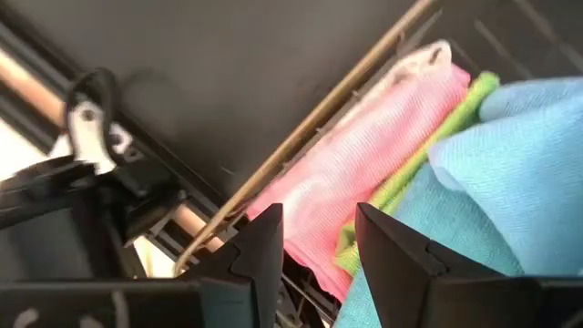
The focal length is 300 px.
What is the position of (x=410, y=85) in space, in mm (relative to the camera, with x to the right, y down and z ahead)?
(74, -52, 185)

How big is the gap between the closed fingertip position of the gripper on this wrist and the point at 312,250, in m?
0.102

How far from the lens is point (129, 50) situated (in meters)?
0.250

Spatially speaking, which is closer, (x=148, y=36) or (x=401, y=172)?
(x=401, y=172)

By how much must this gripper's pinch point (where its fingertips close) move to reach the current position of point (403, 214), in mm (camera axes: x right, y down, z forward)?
(58, 11, 74)

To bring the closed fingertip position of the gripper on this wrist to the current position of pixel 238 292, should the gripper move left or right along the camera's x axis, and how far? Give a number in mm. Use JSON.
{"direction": "left", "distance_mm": 19}

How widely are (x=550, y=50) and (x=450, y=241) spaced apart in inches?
6.34

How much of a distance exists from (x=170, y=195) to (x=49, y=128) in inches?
5.12

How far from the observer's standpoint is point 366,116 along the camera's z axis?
0.188 m

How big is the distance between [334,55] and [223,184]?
0.481 feet

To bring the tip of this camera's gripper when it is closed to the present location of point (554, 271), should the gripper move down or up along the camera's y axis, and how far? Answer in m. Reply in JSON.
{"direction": "down", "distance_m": 0.032}

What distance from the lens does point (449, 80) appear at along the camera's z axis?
183 mm

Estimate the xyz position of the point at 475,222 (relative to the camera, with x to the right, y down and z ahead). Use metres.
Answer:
(0.105, 0.032, 0.168)

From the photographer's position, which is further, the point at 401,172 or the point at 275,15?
the point at 275,15

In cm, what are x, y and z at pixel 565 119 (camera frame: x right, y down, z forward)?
(12.1, -2.1, 13.0)

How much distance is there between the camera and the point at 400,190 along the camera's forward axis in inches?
7.69

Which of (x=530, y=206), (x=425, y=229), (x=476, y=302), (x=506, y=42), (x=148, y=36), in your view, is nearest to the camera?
(x=476, y=302)

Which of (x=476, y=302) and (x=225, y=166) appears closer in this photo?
(x=476, y=302)

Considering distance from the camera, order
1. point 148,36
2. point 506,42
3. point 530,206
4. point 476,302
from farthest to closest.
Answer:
point 148,36 > point 506,42 > point 530,206 > point 476,302

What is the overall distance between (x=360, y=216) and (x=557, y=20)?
226mm

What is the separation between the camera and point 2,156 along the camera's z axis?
0.899 feet

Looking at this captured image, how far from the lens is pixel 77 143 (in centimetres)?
24.4

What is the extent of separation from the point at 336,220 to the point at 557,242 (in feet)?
0.377

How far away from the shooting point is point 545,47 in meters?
0.209

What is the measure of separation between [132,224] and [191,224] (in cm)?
7.8

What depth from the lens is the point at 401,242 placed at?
2.86 inches

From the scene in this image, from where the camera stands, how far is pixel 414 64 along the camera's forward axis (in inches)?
7.40
